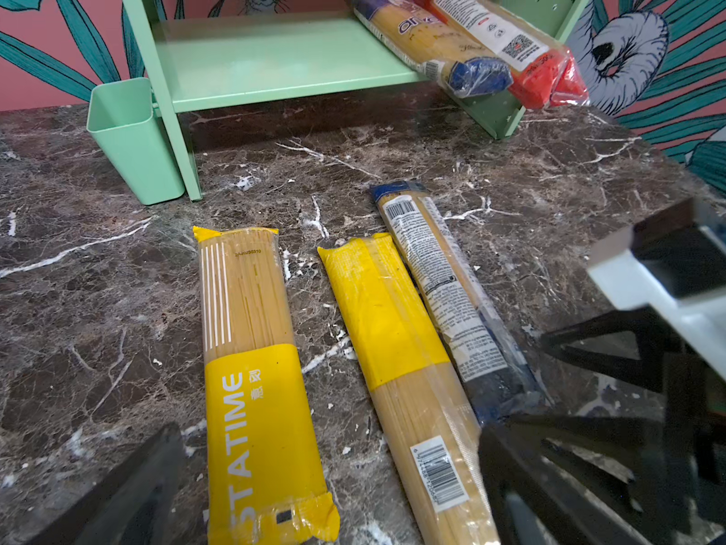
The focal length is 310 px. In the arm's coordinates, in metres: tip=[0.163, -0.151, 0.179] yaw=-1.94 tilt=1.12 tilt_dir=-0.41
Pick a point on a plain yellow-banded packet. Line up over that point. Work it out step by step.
Plain yellow-banded packet: pixel (272, 502)
Going straight down, the gripper lands at: (307, 480)
Error right in the image ≈ -0.024 m
Error up in the image ≈ -0.011 m
Image right, in the arm's axes = (cos(yaw), sin(yaw)) = (cos(-1.94), sin(-1.94)) = (-0.361, -0.933)
Image up, in the arm's axes = (-sin(yaw), cos(yaw)) = (0.933, -0.361)
Move = error right × image right + error up × image up = -0.024 × (-0.361, -0.933) + (-0.011) × (0.933, -0.361) = (-0.002, 0.026) m
Target = tip + move = (0.163, -0.151) + (-0.002, 0.026) = (0.161, -0.125) m
Length of the move = √((-0.002)² + 0.026²) = 0.026 m
Lined up already (within 0.02 m)? 0.026 ≥ 0.02, so no
